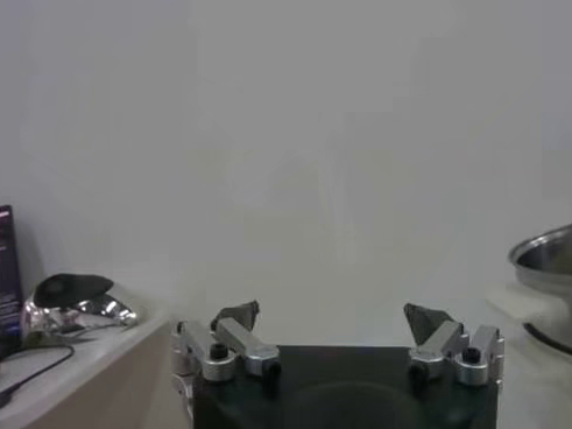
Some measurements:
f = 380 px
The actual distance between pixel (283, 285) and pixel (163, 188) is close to 279 mm.
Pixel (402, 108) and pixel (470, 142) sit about 131 mm from each other.
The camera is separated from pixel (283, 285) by 693 mm.
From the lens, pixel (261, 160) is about 688 mm away.
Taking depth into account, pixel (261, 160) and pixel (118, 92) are 290 mm apart.
